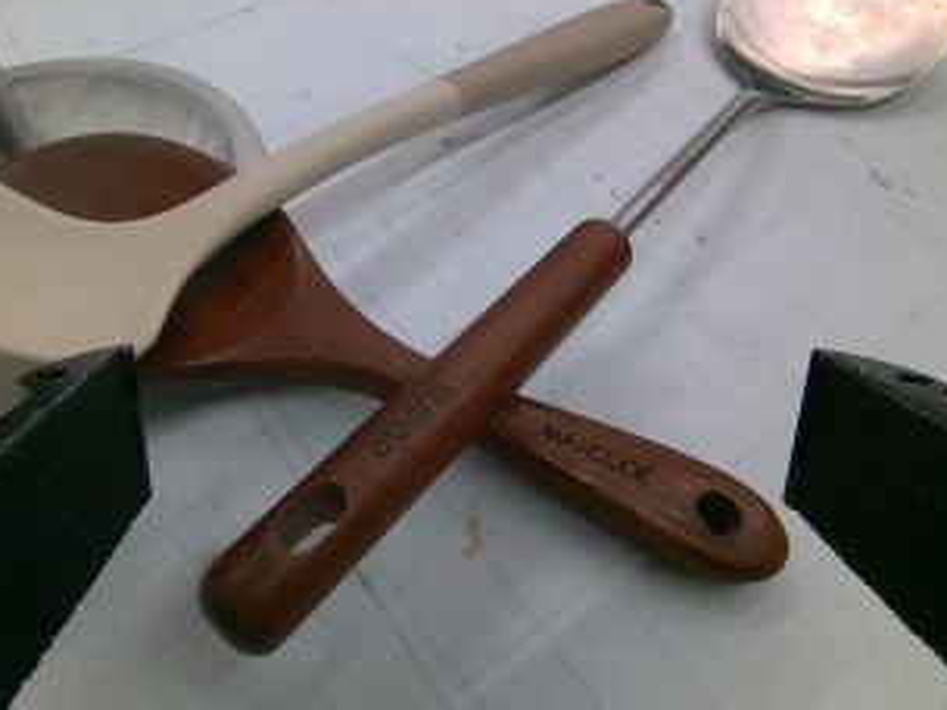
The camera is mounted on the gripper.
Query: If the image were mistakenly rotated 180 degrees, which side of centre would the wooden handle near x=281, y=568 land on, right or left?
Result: right
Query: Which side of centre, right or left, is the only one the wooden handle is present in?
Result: left
